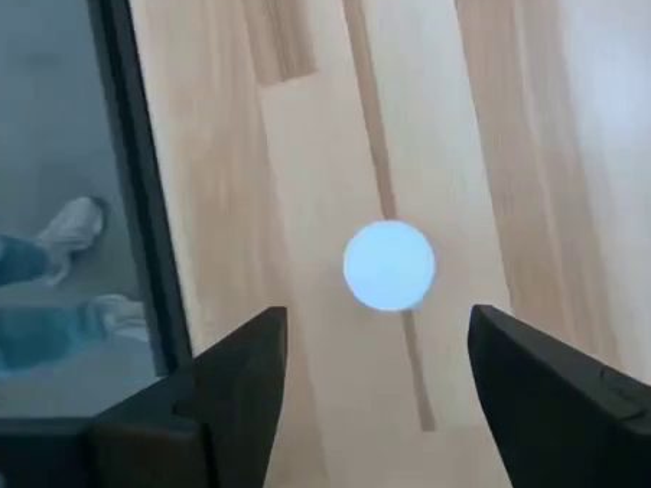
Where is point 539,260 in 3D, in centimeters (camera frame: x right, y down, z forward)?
(8.3, 0.6, 17.9)

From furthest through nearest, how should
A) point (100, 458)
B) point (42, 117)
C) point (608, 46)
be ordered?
point (42, 117) → point (608, 46) → point (100, 458)

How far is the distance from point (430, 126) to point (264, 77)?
75 mm

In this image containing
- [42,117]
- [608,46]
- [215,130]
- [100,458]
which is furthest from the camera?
[42,117]

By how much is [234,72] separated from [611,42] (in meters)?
0.151

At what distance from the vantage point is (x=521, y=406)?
0.263 feet

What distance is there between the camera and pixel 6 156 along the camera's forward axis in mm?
1079

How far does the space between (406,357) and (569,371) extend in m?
0.126

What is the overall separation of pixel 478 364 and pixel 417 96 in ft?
0.409

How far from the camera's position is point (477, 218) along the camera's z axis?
185mm

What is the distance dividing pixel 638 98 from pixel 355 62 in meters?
0.108

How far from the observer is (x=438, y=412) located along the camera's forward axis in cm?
19.1

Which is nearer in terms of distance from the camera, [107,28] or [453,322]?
[453,322]

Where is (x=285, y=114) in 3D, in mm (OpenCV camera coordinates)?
(-17, -56, 202)

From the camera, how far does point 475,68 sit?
183 mm

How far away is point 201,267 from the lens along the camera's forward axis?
0.215 m

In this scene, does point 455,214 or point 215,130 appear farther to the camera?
point 215,130

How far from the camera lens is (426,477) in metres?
0.193

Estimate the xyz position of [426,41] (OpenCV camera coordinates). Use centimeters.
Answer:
(4.1, -8.2, 18.7)

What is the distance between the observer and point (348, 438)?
0.658ft

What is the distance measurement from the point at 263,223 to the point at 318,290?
0.038 metres

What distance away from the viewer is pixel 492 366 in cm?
9.0

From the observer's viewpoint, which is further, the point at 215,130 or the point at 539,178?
the point at 215,130
